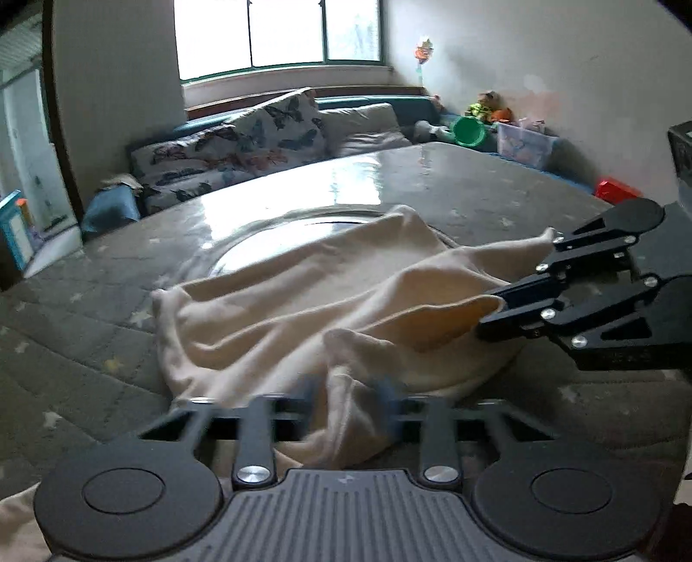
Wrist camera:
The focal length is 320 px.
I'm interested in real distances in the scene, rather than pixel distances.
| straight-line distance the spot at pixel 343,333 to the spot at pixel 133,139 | 1995 millimeters |
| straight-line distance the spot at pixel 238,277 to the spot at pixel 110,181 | 1546 millimeters |
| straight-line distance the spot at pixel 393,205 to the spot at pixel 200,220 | 276 millimeters |
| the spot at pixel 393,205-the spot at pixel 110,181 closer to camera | The spot at pixel 393,205 |
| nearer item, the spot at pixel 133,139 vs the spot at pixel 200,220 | The spot at pixel 200,220 |
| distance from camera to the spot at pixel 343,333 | 169 millimeters |
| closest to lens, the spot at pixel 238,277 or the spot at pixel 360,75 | The spot at pixel 238,277 |
